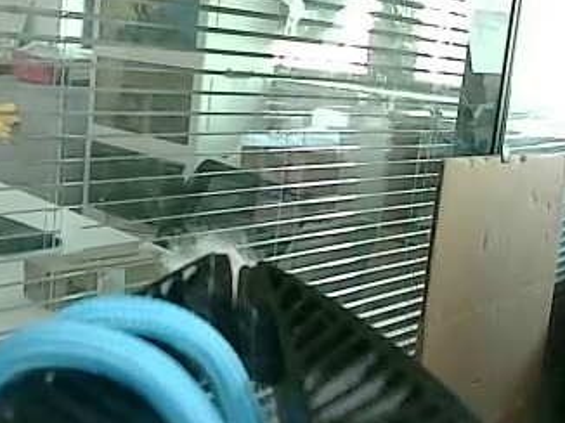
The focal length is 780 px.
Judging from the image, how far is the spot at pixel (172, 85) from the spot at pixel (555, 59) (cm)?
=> About 74.4 centimeters
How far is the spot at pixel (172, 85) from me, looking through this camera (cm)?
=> About 76.6 centimeters
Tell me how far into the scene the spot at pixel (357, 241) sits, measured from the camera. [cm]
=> About 102.0 centimeters
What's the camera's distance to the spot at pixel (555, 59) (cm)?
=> About 125.2 centimeters
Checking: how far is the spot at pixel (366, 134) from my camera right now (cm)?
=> About 98.3 centimeters
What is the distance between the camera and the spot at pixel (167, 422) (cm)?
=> About 9.9 centimeters
